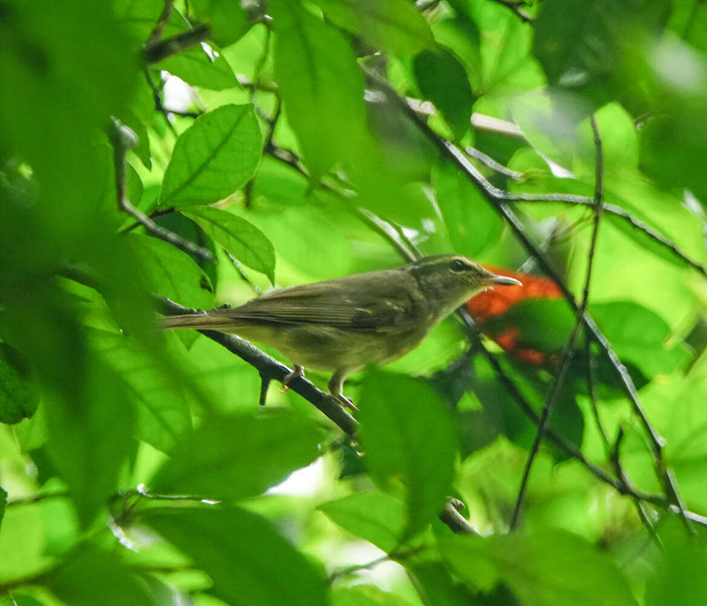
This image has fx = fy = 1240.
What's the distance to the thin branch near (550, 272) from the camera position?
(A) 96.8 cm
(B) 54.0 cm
(B)
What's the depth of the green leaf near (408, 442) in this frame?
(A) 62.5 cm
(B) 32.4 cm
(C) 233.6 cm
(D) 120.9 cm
(B)
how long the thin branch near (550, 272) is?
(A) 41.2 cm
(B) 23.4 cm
(B)
